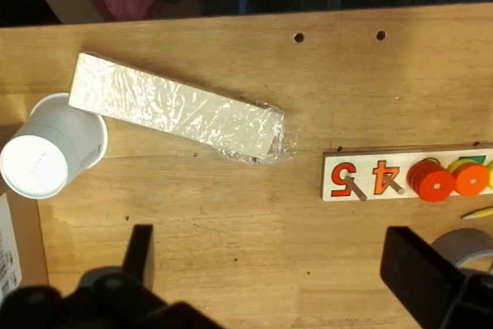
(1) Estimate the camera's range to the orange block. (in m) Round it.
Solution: 0.46 meters
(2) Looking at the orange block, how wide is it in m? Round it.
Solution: 0.04 meters
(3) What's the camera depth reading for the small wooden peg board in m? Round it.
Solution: 0.49 meters
